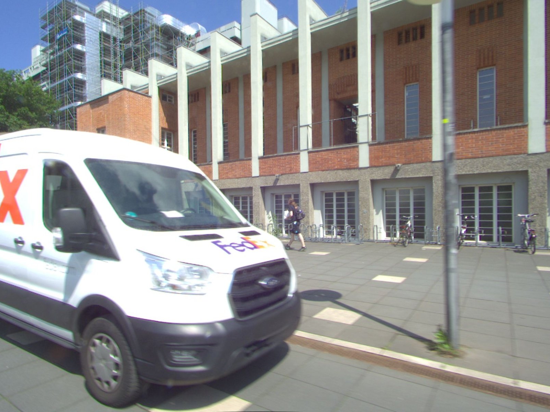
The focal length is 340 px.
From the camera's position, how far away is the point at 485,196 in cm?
1352

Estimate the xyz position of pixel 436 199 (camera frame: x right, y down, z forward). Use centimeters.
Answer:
(634, -22, 1361)

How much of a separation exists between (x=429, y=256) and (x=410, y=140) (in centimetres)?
552

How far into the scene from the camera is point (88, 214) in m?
2.81

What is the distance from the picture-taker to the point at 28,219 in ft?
10.9

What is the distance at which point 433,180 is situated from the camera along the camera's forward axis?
13.7 meters

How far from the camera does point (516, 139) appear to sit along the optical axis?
12.2 metres

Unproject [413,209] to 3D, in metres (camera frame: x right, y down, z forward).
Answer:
(5.95, 0.17, 14.86)

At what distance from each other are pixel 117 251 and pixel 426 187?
45.5 ft

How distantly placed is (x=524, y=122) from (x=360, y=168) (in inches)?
258

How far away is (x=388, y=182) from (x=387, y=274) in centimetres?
798

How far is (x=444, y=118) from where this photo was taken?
3.62 metres

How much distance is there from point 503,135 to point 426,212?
3.72 metres

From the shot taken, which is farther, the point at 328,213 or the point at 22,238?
the point at 328,213

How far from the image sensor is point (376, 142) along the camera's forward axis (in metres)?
14.8

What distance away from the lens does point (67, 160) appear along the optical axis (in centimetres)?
310

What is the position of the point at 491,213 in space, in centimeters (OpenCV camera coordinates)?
(828, 29, 1339)

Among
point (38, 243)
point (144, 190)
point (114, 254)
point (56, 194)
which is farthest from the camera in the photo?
point (144, 190)

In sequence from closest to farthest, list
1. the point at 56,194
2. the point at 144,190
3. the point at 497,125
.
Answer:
the point at 56,194
the point at 144,190
the point at 497,125

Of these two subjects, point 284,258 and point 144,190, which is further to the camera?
point 144,190

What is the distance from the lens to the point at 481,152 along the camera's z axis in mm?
12773

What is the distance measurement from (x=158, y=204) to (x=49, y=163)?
166 centimetres

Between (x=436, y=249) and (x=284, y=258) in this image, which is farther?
(x=436, y=249)
